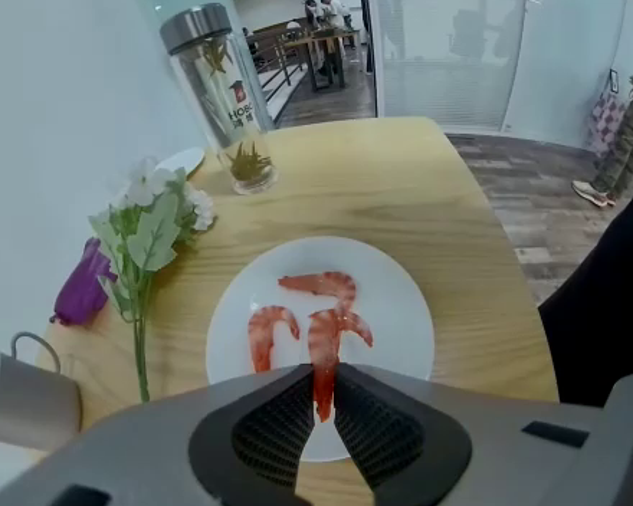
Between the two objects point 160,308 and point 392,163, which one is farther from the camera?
point 392,163

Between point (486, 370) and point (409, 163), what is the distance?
0.755 ft

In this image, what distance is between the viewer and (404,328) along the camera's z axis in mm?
124

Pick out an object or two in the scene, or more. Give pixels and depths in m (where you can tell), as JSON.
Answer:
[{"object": "white plate", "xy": [397, 311], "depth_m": 0.132}, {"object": "red shrimp", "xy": [325, 351]}]

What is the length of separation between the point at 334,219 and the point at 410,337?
0.127 m

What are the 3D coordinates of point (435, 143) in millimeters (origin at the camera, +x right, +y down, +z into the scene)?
(166, -157, 264)

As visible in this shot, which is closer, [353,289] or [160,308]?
[353,289]

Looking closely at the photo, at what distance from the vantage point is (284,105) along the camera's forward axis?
2434mm

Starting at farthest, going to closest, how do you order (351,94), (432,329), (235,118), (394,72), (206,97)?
(351,94), (394,72), (235,118), (206,97), (432,329)

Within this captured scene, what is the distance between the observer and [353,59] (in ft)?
11.115

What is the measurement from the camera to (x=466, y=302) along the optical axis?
133mm

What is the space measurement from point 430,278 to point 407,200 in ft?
0.292

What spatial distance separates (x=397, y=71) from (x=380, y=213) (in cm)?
165.0

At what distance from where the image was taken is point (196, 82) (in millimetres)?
158

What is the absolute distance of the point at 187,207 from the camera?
21.0cm

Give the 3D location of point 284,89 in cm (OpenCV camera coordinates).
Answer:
(-48.9, -242.7, 278.2)

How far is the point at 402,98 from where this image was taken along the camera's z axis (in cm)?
132.9

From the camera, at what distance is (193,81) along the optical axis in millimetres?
157
